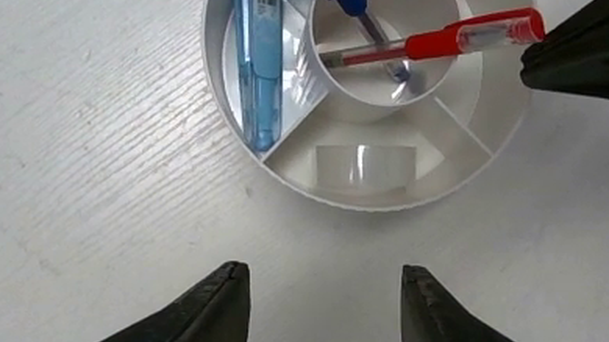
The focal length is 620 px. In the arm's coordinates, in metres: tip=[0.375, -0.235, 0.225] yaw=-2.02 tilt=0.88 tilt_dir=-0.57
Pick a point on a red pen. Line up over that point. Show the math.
Red pen: pixel (514, 25)
Spot straight below the gripper: (285, 232)
Offset right in the picture ≈ 0.073 m
Offset up in the picture ≈ 0.079 m
Picture right, in the arm's axes = (cos(yaw), sin(yaw)) = (cos(-2.02), sin(-2.02)) = (-0.434, -0.901)
Picture up, in the arm's axes = (-sin(yaw), cos(yaw)) = (0.901, -0.434)
Move = offset right · picture right + offset up · picture up = 0.073 · (-0.434, -0.901) + 0.079 · (0.901, -0.434) = (0.039, -0.100) m
New position = tip + move = (0.375, -0.235) + (0.039, -0.100) = (0.414, -0.335) m
Length of the move = √(0.039² + (-0.100)²) = 0.107 m
Lined up already (within 0.02 m)? 0.107 ≥ 0.02, so no
